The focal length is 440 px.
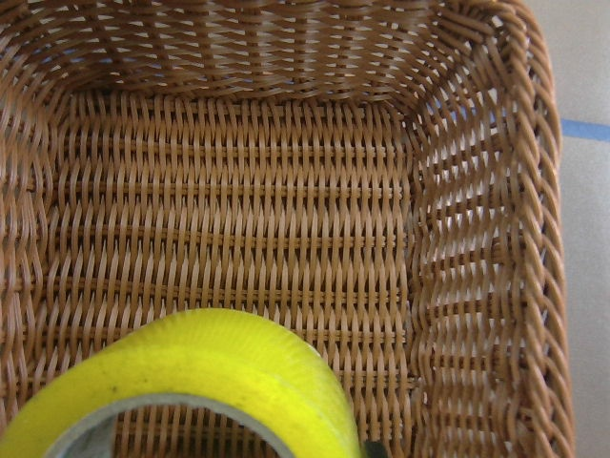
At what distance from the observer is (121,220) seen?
0.692 feet

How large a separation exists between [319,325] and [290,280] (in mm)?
26

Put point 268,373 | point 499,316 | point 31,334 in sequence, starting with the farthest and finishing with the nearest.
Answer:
point 31,334, point 499,316, point 268,373

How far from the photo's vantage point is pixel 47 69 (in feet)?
0.66

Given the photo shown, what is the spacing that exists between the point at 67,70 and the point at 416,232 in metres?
0.18

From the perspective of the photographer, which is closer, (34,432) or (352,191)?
(34,432)

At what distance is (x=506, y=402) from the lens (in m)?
0.16

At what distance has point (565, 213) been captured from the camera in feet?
0.78

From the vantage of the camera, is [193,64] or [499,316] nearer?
[499,316]

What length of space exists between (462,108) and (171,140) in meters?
0.14

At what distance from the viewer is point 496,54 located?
0.18 m

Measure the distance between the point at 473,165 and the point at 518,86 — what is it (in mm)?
37

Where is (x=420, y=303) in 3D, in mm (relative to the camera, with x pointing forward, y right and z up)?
(211, 55, -34)

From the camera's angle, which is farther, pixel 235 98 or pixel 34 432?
pixel 235 98

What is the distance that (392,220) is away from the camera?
222mm

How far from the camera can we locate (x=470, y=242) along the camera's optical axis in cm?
19.1

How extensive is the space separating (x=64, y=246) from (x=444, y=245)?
0.581ft

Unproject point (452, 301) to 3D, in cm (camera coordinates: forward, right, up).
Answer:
(19.6, 6.5, -3.1)

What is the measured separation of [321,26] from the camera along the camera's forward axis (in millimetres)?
190

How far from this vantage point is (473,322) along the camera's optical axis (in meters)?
0.18

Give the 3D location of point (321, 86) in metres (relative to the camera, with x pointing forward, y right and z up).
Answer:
(0.222, 0.008, 0.073)

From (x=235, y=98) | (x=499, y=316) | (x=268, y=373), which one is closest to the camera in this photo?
(x=268, y=373)

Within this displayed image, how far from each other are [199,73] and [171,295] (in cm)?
10.6
